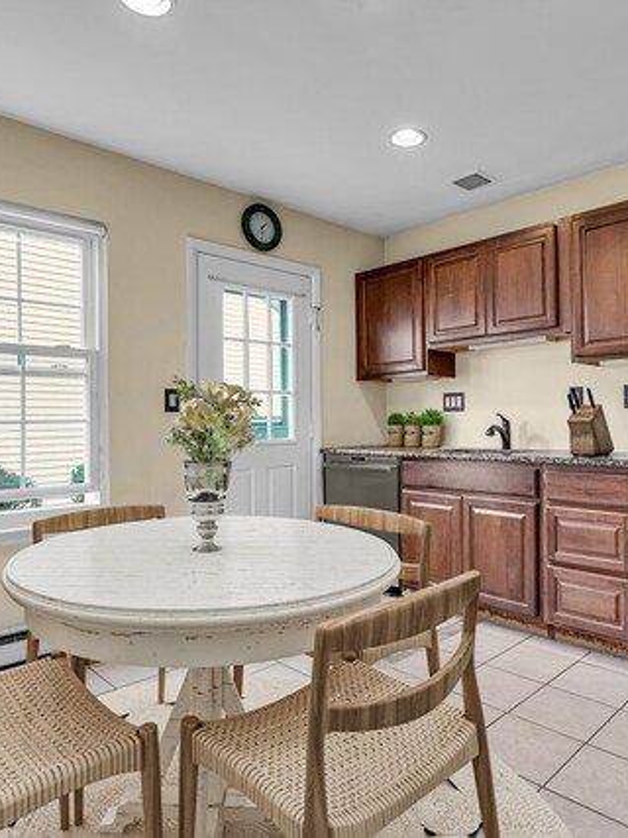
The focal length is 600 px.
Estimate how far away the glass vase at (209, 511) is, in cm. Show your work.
Edges: (207, 461), (207, 551)
Physical size ~ 26.0 cm
Apparent size = 551 - 461 = 90 px
Depth = focal length * physical size / apparent size = 600 * 26.0 / 90 = 173.3 cm
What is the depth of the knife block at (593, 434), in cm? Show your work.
Edges: (590, 406), (590, 457)
Physical size ~ 26.4 cm
Apparent size = 457 - 406 = 51 px
Depth = focal length * physical size / apparent size = 600 * 26.4 / 51 = 310.6 cm
